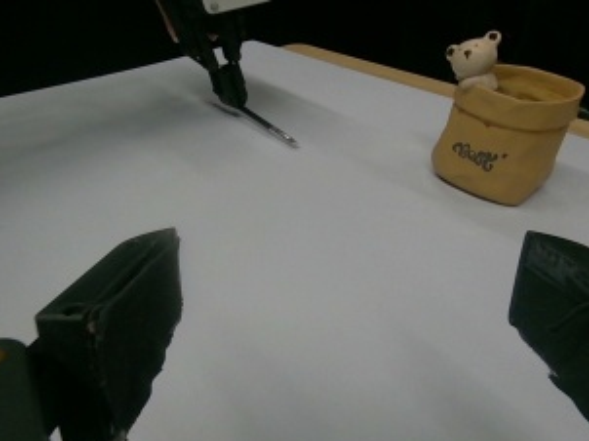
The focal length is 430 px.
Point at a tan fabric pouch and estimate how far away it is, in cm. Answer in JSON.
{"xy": [504, 133], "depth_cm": 27.3}
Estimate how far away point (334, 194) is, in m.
0.32
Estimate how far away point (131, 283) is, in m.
0.07
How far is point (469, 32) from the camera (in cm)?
149.7
